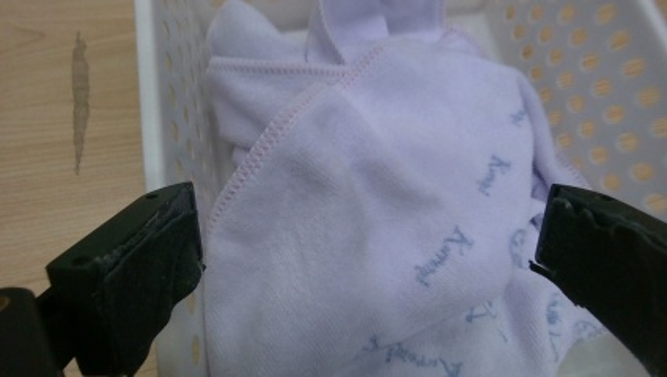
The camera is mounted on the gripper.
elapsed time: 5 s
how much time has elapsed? 5 seconds
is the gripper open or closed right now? it's open
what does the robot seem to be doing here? it looks like it's about to pick up a cloth from a basket, or has just put it there.
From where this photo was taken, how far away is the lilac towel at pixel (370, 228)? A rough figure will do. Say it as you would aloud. five inches
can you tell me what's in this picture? a pale lilac cloth with blue writing-like prints sits crumpled in a white perforated plastic basket on a wooden surface, with two black gripper jaws at the sides.
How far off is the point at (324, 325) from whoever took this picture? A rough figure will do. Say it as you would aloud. four inches
